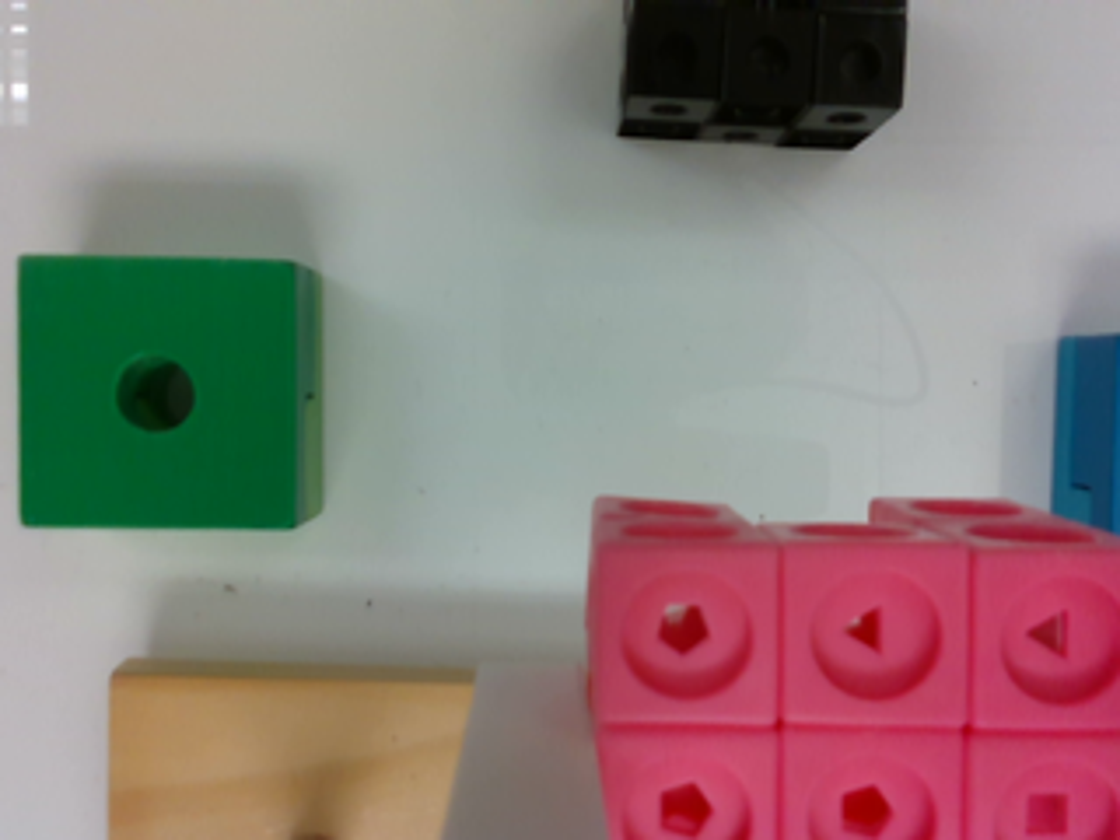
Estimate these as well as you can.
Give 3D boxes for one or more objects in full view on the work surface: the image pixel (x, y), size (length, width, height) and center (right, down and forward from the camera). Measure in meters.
1. green cube: [159, 393]; [0.058, 0.056, 0.029]; [-0.082, -0.006, 0.240] m

